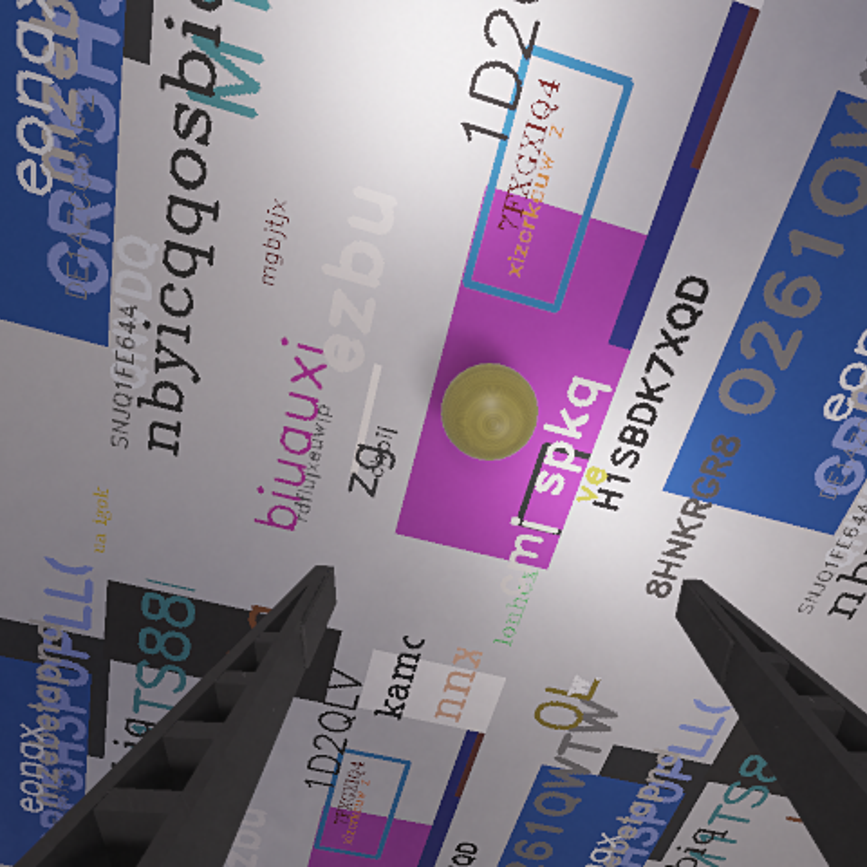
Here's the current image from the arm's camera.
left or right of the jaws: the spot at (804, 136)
Right

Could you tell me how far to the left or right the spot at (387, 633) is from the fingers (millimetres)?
Left: 55 millimetres

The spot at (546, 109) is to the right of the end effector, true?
Yep

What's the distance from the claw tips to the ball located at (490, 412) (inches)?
3.3 inches

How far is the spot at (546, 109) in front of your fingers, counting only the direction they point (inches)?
5.0 inches

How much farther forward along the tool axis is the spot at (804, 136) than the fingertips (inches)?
5.2 inches

